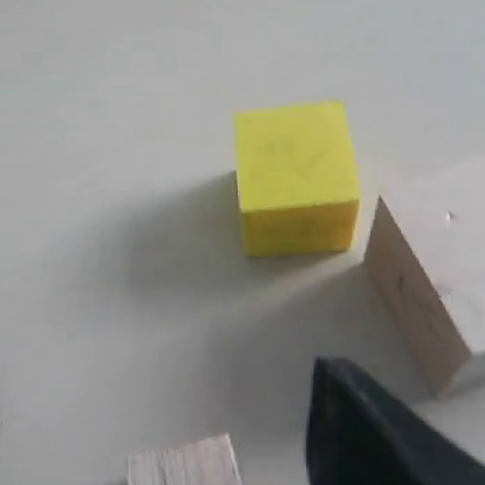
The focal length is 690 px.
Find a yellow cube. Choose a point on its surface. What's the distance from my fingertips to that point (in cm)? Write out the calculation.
Where the fingertips would meet: at (161, 405), depth ≈ 12.0 cm
Yellow cube: at (297, 161), depth ≈ 35.7 cm
Ahead = object depth - fingertip depth = 35.7 - 12.0 = 23.7 cm
Right of the fingertips ≈ 7.3 cm
Down from the fingertips ≈ -6.3 cm
Straight-line distance = √(ahead² + right² + down²) = √(23.7² + 7.3² + (-6.3)²) = 25.6 cm
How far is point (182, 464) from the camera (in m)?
0.31
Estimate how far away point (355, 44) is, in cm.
45.7
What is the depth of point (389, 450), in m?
0.09
